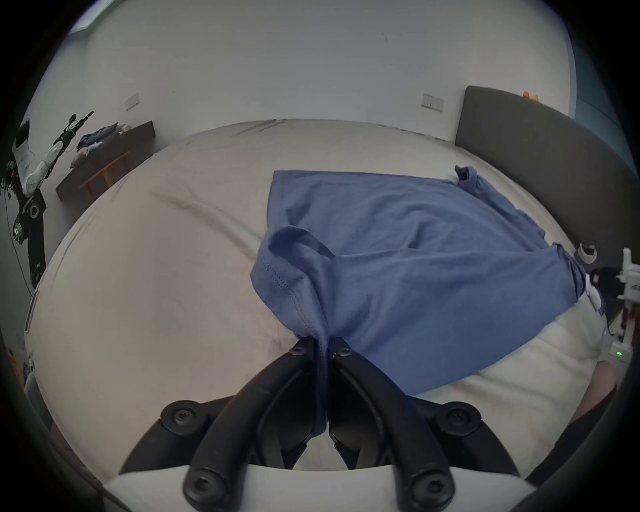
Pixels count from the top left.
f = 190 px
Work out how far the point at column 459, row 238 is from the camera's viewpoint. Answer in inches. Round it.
Roughly 9 inches.
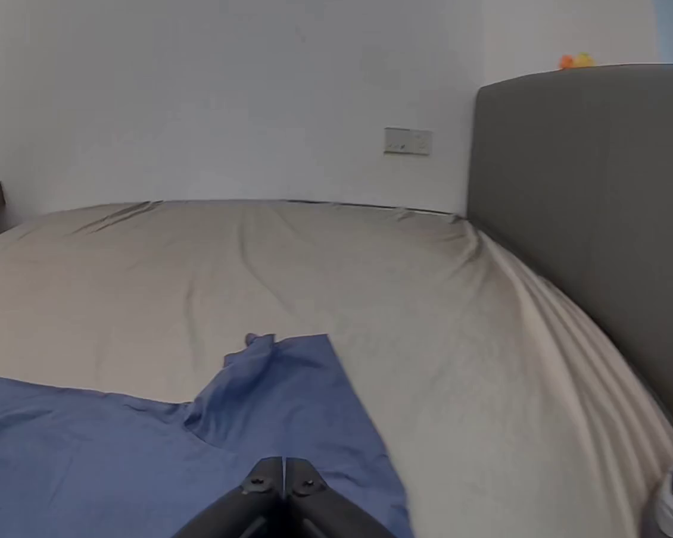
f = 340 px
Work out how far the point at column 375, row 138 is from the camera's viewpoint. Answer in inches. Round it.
Roughly 47 inches.
